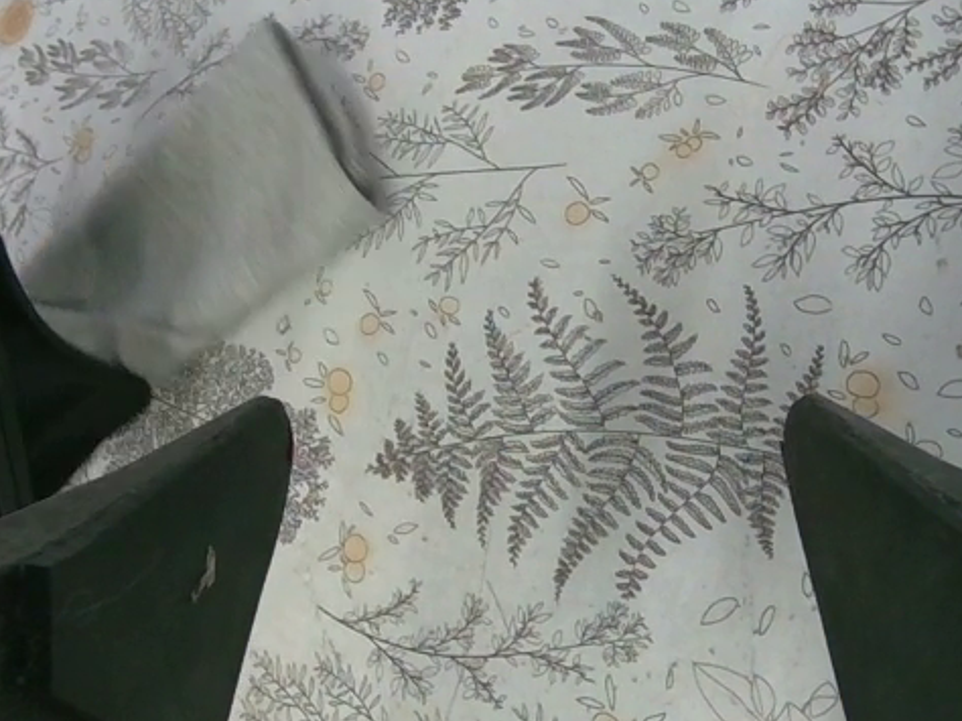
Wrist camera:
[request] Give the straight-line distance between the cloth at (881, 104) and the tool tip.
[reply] 16.8 cm.
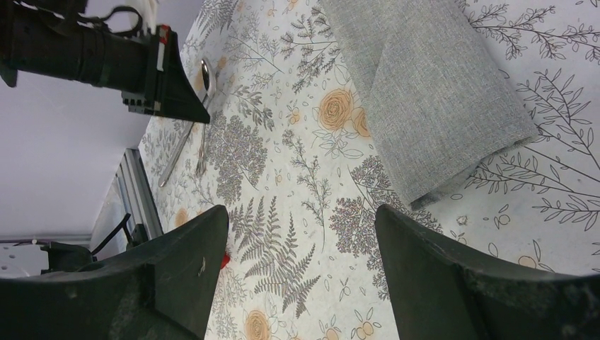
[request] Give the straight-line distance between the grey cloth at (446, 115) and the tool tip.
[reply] 11.6 cm.
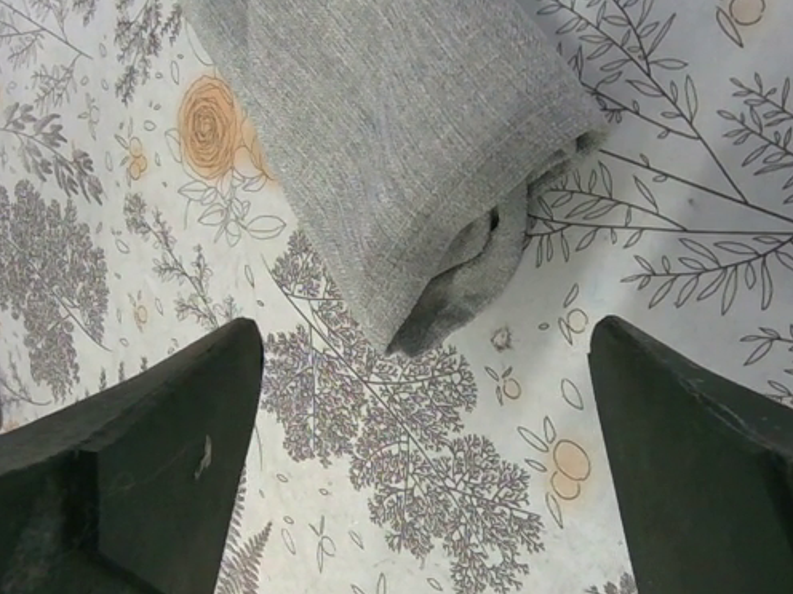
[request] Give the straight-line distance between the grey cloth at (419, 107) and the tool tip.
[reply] 5.8 cm.
